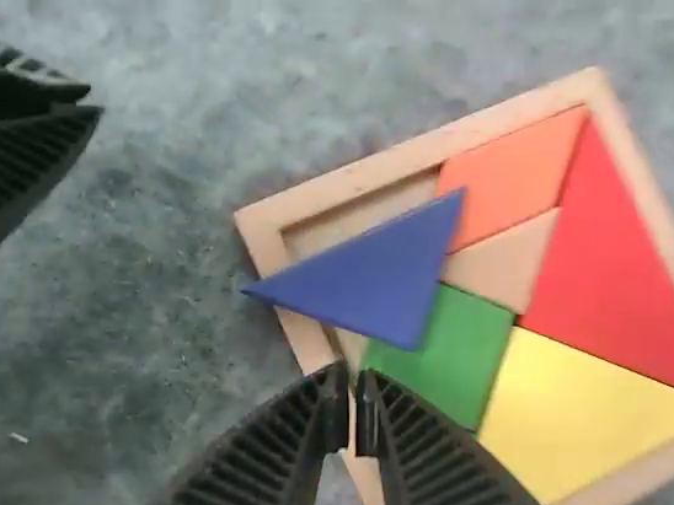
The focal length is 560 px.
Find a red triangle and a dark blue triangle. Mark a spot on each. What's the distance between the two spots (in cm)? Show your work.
Red triangle: pixel (602, 270), depth ~ 16.7 cm
Dark blue triangle: pixel (362, 275), depth ~ 15.1 cm
Offset in the image plane ~ 7.1 cm
Depth offset = 16.7 - 15.1 = 1.6 cm
Total distance = sqrt(offset in the image plane**2 + depth offset**2) = sqrt(7.1**2 + 1.6**2) = 7.3 cm
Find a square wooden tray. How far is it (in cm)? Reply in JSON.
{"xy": [417, 150], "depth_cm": 16.4}
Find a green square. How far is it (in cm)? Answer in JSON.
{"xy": [450, 352], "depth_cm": 16.0}
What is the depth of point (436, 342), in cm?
15.9
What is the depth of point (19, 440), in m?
0.15
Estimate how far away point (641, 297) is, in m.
0.17
